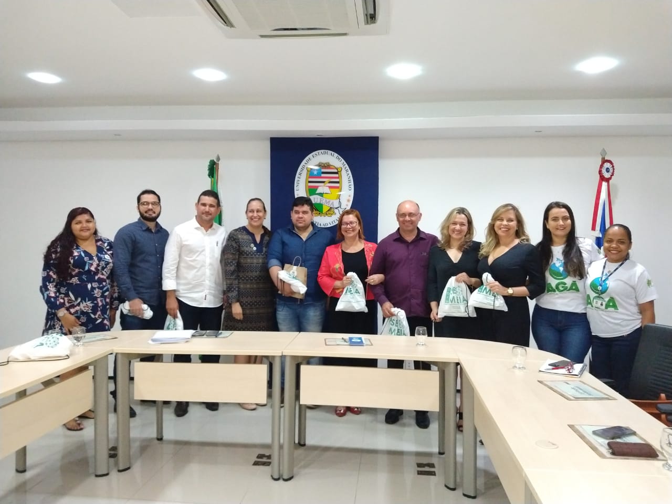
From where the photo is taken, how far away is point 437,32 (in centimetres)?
282

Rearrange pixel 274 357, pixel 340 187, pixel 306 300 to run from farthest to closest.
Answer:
pixel 340 187 → pixel 306 300 → pixel 274 357

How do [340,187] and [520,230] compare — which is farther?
[340,187]

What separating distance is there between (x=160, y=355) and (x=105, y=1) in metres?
2.13

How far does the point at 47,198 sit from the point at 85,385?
3049 mm

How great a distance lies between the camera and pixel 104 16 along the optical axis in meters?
2.64

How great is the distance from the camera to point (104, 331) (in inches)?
134

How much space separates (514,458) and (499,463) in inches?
16.2

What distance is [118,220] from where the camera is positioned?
4734 millimetres

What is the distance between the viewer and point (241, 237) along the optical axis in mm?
3768

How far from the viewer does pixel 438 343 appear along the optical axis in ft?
9.13

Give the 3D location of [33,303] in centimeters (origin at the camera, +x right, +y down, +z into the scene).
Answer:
(-319, 54, 481)

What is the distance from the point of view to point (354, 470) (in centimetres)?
275

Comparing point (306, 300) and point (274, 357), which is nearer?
point (274, 357)

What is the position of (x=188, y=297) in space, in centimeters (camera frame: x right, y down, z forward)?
(-119, 37, 370)

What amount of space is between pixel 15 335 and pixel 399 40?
479cm

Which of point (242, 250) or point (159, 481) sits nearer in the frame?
point (159, 481)

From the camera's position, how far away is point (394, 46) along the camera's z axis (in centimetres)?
302

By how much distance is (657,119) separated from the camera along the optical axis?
3832 mm

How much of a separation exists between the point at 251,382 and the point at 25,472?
1.45m

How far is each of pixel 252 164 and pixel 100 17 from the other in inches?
82.1

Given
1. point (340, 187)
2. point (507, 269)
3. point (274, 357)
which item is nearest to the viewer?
point (274, 357)

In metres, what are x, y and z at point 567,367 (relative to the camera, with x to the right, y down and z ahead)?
(1.11, 0.55, 2.19)
